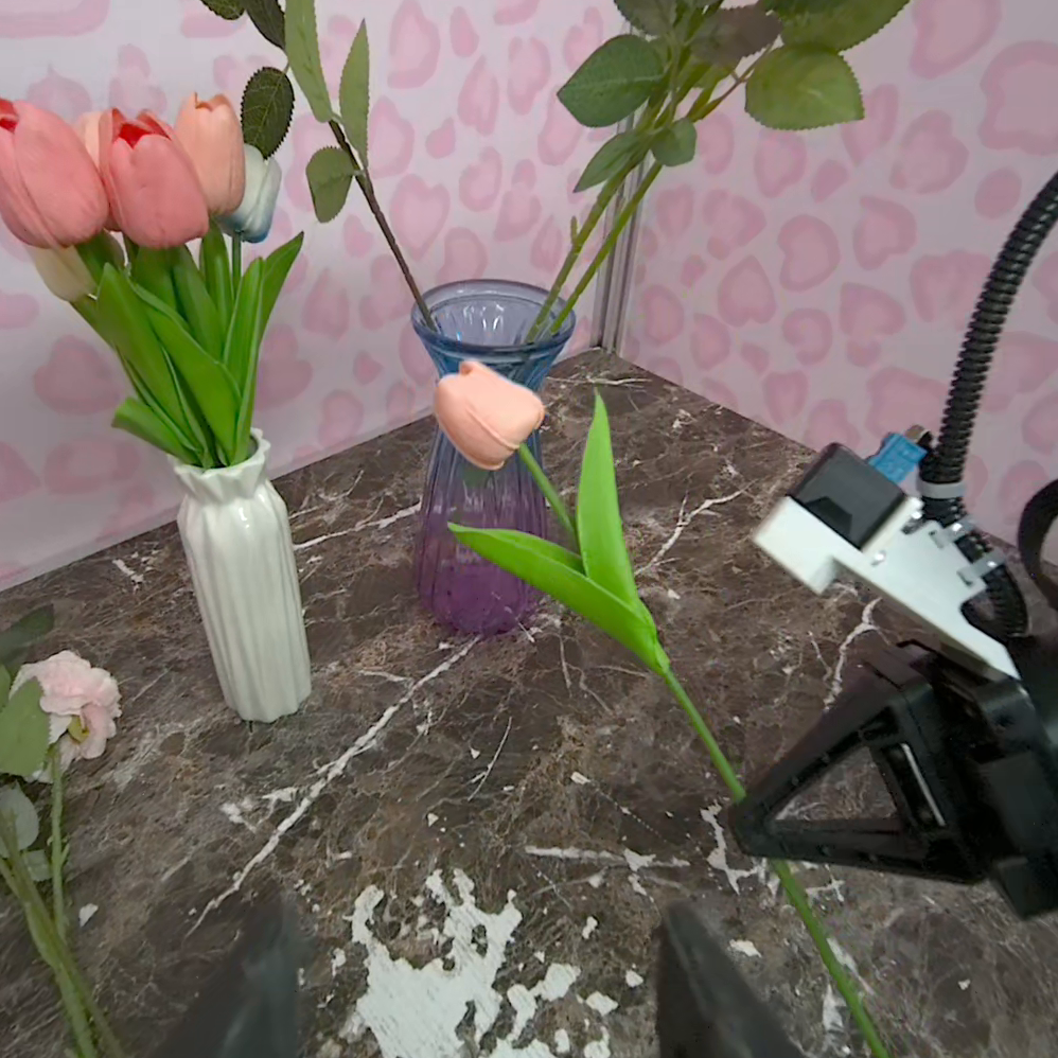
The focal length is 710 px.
**Counting objects from the left edge of the photo, would the salmon-pink tulip at [42, 175] be counted before the white vase at [233, 510]?**
yes

**Suppose the white vase at [233, 510] stays put and the salmon-pink tulip at [42, 175] is blown away from it. Would the salmon-pink tulip at [42, 175] drift to the right in the photo?**
no

**Would the white vase at [233, 510] need a longer hook than the salmon-pink tulip at [42, 175] to pull it in to the camera?**
yes

